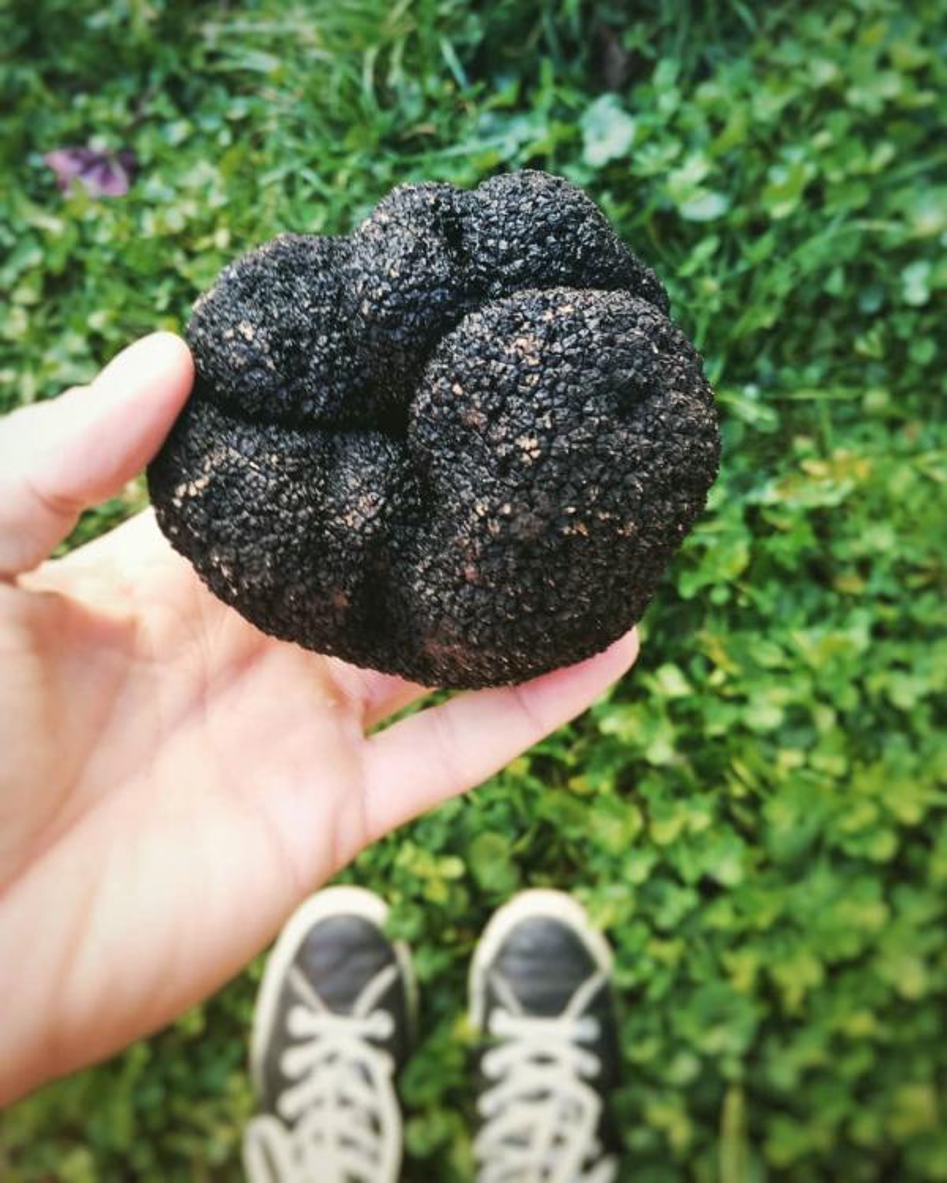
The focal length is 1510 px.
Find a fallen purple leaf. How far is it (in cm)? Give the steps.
Pixel: (93, 169)
Endpoints: (46, 163), (133, 175)
Size in pixels = √((133 - 46)² + (175 - 163)²) = 88 px
True size ≈ 5.5 cm
Depth = focal length · true size / size in pixels = 1510 · 5.5 / 88 = 94.4 cm
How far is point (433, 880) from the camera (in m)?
0.81
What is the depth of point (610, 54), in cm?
88.1
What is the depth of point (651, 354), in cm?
62.0
